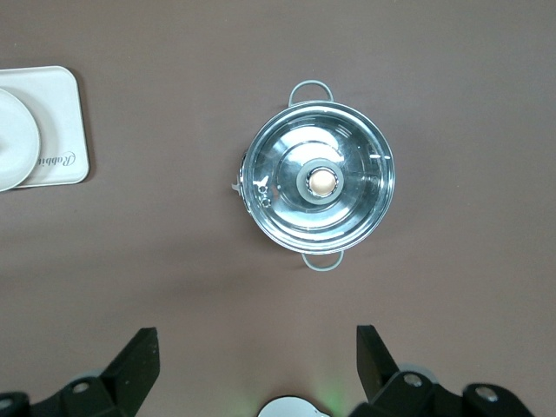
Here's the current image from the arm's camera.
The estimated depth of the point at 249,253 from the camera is 26.9 inches.
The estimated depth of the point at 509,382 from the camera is 28.5 inches.
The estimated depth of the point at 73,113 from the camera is 25.1 inches.
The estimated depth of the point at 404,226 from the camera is 26.6 inches.
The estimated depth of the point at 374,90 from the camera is 25.1 inches.
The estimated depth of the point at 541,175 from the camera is 26.1 inches.
